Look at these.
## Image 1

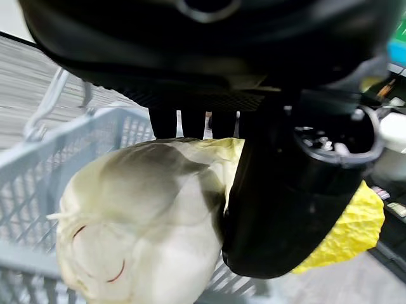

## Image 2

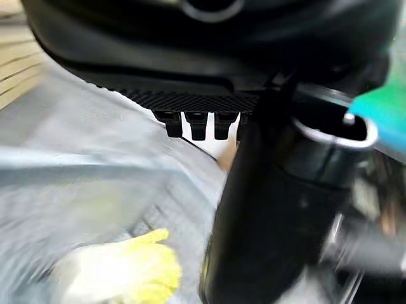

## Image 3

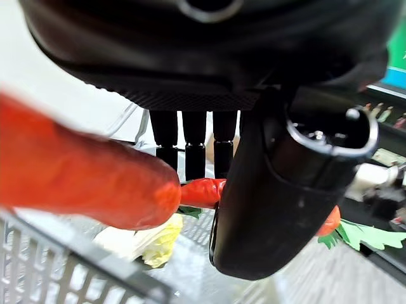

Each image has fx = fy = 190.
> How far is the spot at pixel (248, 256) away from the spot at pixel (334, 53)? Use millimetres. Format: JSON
{"answer_mm": 75}
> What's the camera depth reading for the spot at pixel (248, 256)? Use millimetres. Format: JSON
{"answer_mm": 80}
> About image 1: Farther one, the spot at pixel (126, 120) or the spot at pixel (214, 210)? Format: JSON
{"answer": "spot at pixel (126, 120)"}
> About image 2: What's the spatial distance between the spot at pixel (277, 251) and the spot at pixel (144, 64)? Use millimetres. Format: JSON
{"answer_mm": 73}
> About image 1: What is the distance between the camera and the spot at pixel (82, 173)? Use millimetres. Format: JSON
{"answer_mm": 80}
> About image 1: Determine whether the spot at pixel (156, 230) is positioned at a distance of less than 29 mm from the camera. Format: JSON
{"answer": false}
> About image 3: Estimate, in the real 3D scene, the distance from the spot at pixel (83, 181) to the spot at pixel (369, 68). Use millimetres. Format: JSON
{"answer_mm": 110}
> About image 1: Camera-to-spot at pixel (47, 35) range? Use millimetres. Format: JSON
{"answer_mm": 48}
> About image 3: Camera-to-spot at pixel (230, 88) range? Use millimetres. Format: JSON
{"answer_mm": 60}
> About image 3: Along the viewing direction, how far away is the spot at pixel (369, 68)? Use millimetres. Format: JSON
{"answer_mm": 52}
